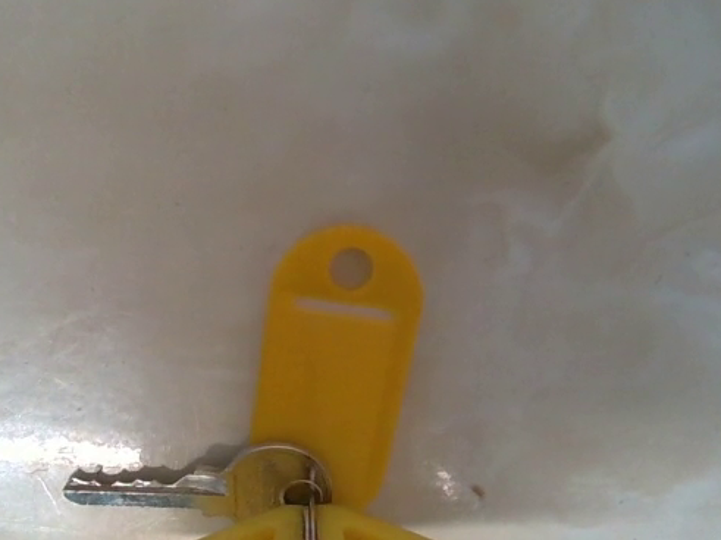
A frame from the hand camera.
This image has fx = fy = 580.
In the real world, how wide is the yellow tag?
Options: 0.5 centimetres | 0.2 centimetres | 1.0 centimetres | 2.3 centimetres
2.3 centimetres
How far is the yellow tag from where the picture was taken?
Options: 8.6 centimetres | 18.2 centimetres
8.6 centimetres
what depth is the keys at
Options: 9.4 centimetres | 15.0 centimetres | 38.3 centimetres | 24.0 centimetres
9.4 centimetres
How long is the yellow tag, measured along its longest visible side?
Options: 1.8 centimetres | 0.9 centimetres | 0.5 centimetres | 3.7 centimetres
3.7 centimetres
